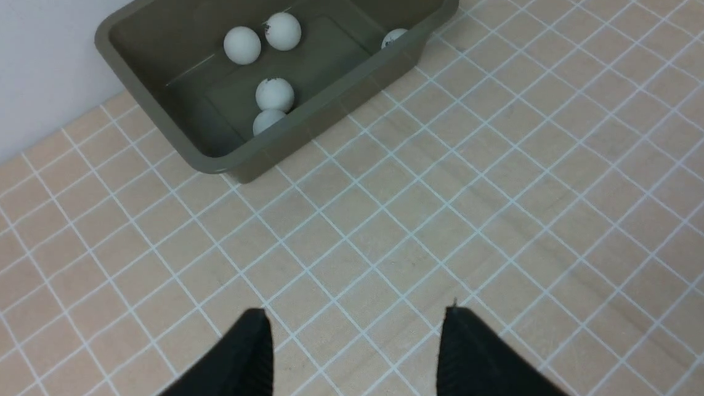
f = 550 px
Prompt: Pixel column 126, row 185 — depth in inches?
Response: Roughly 22.3 inches.

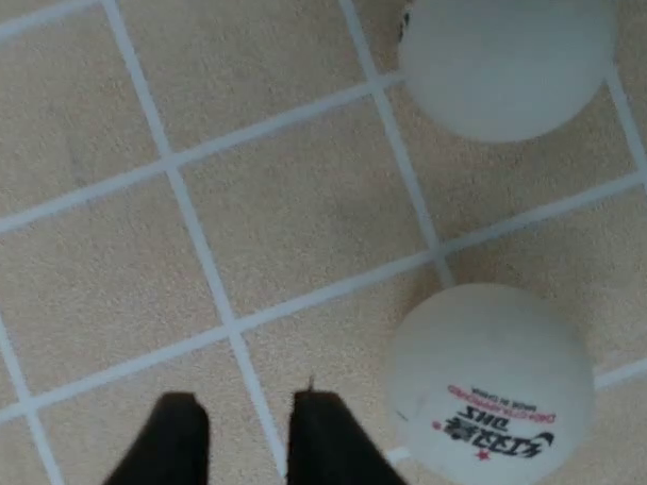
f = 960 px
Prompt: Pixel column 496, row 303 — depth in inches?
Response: Roughly 7.3 inches.

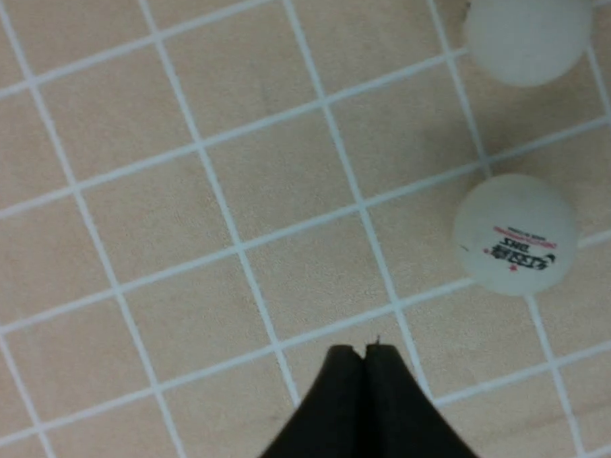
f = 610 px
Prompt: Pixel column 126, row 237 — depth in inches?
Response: Roughly 8.9 inches.

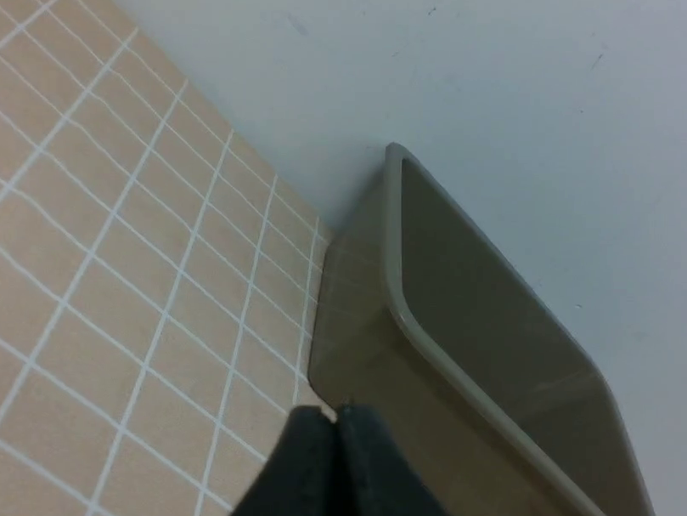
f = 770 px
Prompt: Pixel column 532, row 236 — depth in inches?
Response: Roughly 24.4 inches.

